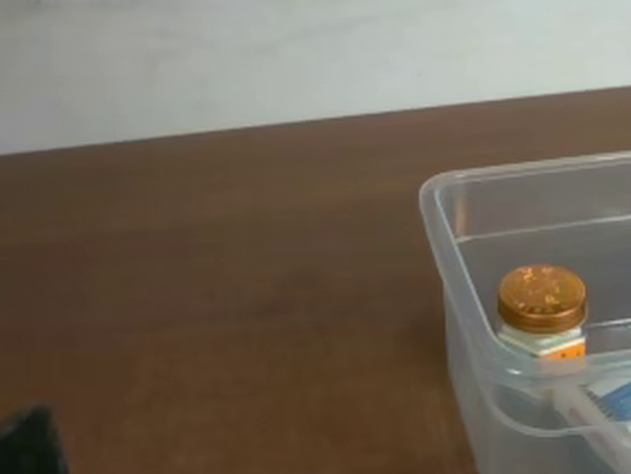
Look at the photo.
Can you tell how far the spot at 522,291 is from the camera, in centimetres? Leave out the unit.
31.3
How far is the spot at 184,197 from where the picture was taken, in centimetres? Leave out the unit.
53.4
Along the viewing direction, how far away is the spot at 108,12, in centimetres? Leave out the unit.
57.7
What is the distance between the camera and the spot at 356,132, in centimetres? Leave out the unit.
60.4
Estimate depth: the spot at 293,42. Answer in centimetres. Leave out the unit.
59.8
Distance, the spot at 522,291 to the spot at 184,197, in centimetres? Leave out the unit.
29.4
